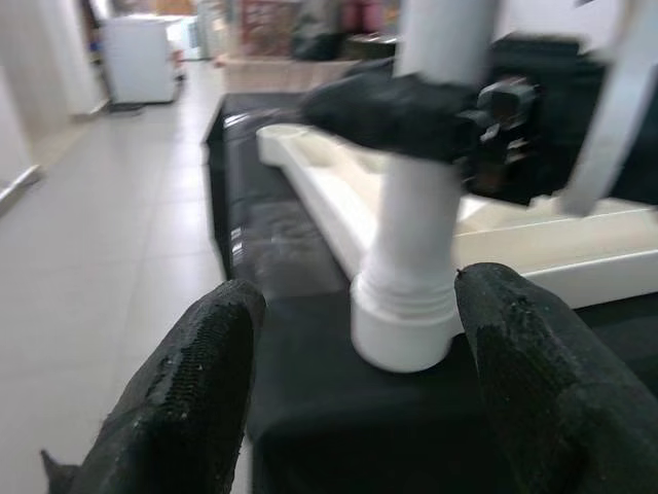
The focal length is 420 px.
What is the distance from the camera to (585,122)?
4.73 inches

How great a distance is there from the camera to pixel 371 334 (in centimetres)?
20.9

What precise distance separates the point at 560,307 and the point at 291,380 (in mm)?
160

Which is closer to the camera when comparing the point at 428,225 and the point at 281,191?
the point at 428,225

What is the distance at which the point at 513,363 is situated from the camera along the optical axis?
0.069 metres

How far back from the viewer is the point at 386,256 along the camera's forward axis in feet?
0.644

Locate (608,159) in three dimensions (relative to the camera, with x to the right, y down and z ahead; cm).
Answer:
(7.9, -2.4, 11.6)

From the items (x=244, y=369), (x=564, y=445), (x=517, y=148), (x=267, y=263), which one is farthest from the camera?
(x=267, y=263)

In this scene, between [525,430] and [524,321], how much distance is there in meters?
0.017

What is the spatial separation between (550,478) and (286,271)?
248mm

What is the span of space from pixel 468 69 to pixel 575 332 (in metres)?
0.100

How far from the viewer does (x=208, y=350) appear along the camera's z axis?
70mm

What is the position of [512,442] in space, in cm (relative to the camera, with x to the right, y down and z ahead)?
(3.0, 3.3, 6.9)

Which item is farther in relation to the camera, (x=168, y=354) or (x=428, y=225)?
(x=428, y=225)

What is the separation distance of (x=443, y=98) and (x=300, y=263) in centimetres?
19.4

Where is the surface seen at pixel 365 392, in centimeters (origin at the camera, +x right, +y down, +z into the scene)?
(1.7, 7.3, 20.2)

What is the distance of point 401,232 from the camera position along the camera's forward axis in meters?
0.184

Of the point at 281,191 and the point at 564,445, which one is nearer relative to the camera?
the point at 564,445

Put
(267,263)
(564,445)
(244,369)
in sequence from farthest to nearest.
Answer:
(267,263), (244,369), (564,445)

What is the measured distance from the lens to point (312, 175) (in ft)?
1.228

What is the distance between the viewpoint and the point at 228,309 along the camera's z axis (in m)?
0.081

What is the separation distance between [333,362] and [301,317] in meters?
0.043

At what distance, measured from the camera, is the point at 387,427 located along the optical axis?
0.195 m
